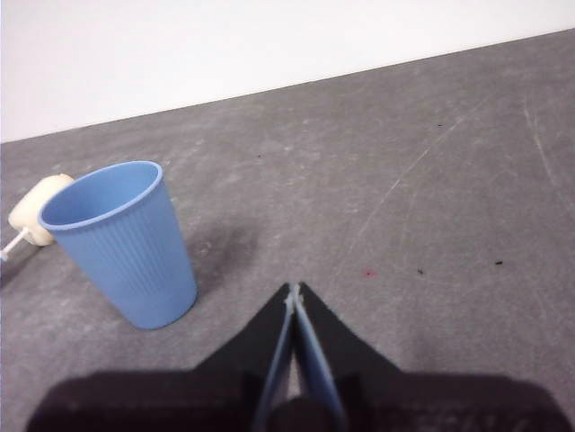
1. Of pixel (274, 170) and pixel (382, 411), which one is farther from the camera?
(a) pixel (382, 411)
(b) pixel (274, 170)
b
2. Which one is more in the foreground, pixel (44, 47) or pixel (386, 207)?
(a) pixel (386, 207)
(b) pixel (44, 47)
a
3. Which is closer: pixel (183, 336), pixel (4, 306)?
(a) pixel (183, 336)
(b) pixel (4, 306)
a
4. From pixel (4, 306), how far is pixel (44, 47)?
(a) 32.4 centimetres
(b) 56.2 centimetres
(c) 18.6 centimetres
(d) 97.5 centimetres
b
